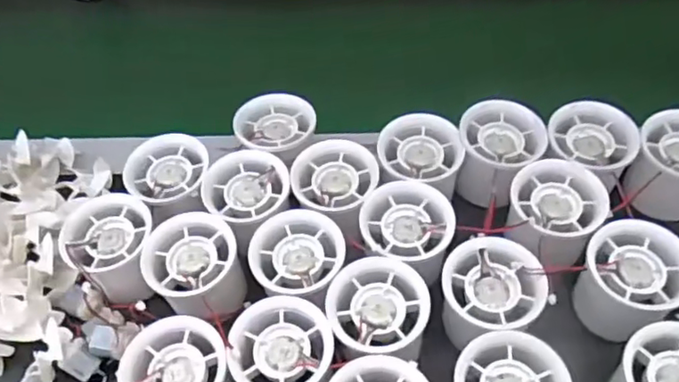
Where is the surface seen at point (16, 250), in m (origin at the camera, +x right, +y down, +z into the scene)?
(-0.208, 0.038, 0.388)

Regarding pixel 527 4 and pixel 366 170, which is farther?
pixel 527 4

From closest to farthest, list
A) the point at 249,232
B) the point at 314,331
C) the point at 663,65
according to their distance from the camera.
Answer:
the point at 314,331 < the point at 249,232 < the point at 663,65

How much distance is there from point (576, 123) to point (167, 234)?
10.95 inches

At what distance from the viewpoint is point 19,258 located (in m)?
0.39

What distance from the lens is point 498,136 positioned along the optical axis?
0.41 m

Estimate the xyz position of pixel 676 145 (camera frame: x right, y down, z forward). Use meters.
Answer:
(0.217, -0.029, 0.389)

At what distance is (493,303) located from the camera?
1.125 feet

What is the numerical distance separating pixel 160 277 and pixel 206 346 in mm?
56

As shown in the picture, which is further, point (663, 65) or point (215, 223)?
point (663, 65)

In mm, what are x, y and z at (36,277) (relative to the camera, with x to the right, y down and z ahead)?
(-193, 55, 385)

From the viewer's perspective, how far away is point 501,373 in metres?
0.32

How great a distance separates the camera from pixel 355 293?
34.7 cm

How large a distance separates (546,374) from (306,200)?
172 mm

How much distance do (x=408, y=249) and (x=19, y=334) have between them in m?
0.24

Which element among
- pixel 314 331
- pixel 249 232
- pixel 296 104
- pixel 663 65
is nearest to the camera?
pixel 314 331

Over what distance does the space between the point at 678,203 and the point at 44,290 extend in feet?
1.38

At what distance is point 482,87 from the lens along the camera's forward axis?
85.7 centimetres

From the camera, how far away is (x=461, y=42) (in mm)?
837

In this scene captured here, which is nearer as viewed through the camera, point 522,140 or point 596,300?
point 596,300

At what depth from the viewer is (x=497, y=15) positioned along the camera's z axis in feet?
2.67

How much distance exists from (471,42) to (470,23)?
0.03 meters

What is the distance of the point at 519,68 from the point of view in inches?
32.96
